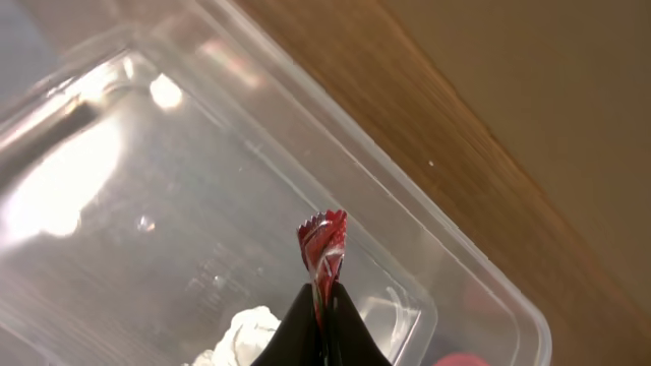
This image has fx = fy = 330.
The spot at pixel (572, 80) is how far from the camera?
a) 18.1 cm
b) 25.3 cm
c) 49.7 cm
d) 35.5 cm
b)

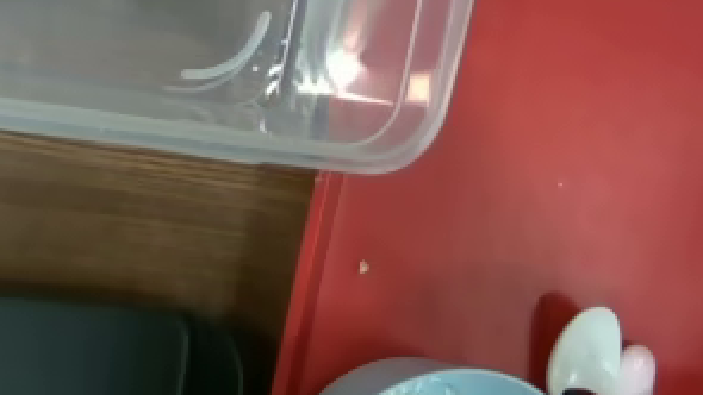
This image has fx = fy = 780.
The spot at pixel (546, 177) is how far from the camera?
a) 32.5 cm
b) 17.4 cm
a)

